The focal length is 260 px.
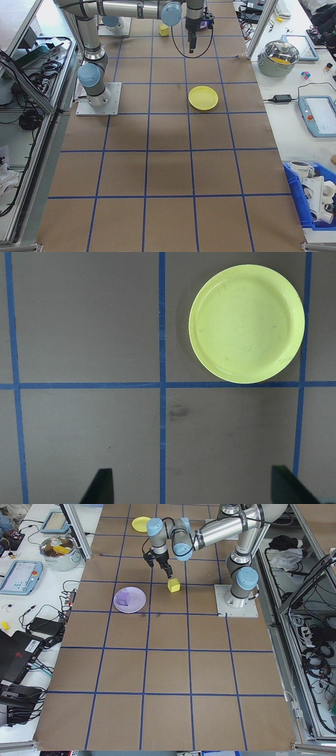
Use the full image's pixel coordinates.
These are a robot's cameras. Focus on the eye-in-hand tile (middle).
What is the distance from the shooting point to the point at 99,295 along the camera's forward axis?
41.7cm

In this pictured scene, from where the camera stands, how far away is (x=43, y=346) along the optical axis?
16.86 inches

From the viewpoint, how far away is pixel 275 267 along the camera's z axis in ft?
1.358

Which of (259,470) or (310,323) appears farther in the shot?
(259,470)

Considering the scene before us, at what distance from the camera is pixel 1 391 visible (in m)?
0.438

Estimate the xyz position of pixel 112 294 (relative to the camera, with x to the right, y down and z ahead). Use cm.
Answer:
(-8.8, -13.5, 41.7)

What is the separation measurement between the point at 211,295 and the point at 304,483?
0.375 m

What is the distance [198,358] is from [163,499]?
0.860ft

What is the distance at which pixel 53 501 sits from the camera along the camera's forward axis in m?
0.470

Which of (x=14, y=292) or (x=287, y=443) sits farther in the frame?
(x=287, y=443)

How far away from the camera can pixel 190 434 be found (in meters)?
0.453

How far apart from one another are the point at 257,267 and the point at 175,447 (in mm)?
323

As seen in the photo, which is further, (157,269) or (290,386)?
(290,386)

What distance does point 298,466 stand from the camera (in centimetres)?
46.4

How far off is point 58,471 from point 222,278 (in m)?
0.429

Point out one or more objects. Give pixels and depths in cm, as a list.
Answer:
- yellow plate (247, 323): 42.3 cm

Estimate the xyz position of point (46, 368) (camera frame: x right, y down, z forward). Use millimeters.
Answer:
(-202, -17, 433)

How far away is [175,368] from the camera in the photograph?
0.436 meters
